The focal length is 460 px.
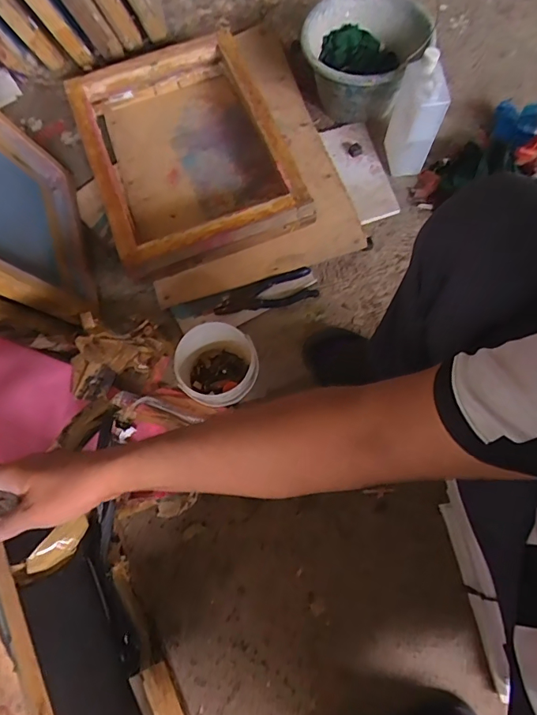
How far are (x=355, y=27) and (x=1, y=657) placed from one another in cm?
112.8

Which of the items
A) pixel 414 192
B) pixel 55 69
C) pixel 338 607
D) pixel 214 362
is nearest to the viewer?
pixel 338 607

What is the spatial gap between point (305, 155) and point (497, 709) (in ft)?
3.23

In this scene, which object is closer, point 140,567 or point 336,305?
point 140,567

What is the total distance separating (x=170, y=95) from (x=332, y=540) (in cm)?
91.8

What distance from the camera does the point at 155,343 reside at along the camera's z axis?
768 mm

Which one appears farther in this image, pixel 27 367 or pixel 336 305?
pixel 336 305

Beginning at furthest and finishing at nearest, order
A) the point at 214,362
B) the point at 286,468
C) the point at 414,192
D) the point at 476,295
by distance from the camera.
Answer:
the point at 414,192, the point at 214,362, the point at 286,468, the point at 476,295

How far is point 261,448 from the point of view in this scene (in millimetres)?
412

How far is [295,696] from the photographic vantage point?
0.67 meters

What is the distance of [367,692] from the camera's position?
2.185 feet

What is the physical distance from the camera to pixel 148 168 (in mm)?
912

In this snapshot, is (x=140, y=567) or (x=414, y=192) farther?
(x=414, y=192)

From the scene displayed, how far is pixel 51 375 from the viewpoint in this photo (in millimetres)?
727

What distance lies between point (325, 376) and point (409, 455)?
1.349 ft

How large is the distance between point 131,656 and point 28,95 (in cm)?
108.1

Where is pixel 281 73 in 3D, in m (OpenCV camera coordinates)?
(0.027, -0.581, 0.937)

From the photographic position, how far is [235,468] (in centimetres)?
41.9

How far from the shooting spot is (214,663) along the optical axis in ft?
2.25

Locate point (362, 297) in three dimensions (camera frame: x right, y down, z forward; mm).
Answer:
(175, -113, 858)

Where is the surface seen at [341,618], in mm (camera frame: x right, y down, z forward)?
(111, 396, 695)

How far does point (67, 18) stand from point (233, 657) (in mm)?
1181

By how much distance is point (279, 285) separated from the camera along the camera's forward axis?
33.78 inches
